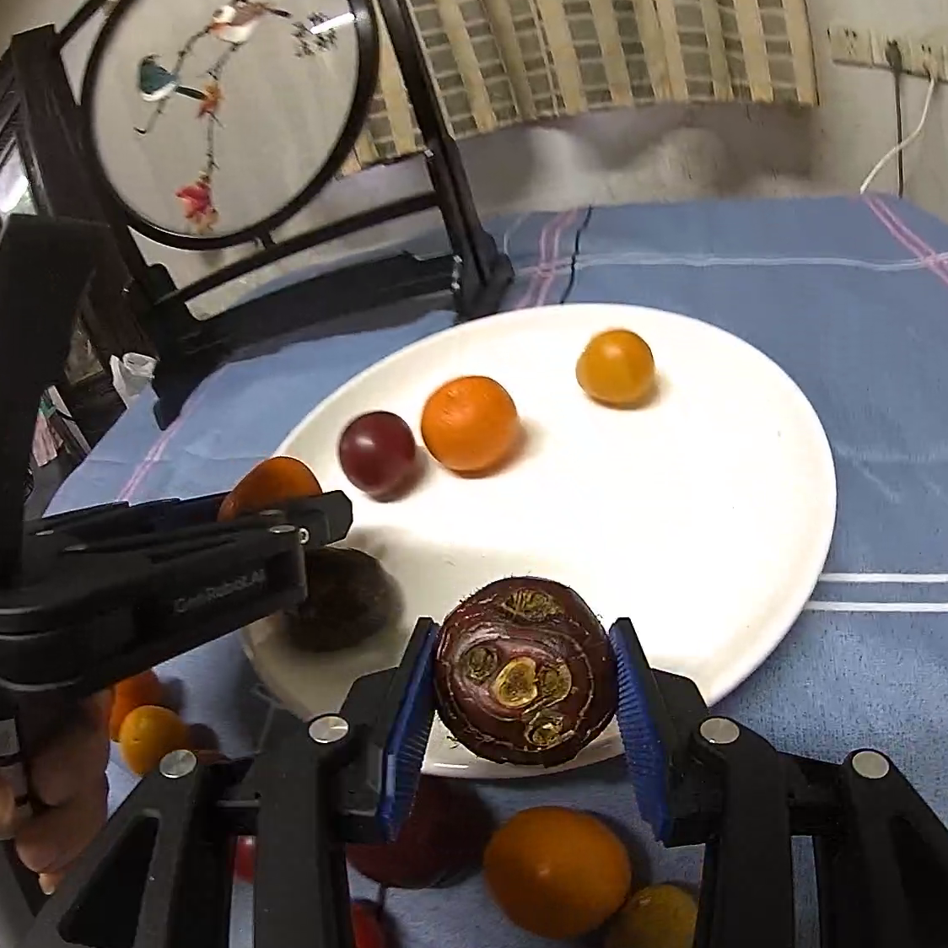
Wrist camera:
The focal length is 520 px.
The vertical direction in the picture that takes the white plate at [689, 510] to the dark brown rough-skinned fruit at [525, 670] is down.
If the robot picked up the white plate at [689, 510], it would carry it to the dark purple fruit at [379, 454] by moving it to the left in the frame.
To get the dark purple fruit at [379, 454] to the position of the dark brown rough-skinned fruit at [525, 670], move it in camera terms 6.7 cm to the right, 5.6 cm down and 12.9 cm back.
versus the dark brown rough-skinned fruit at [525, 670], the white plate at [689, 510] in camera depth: farther
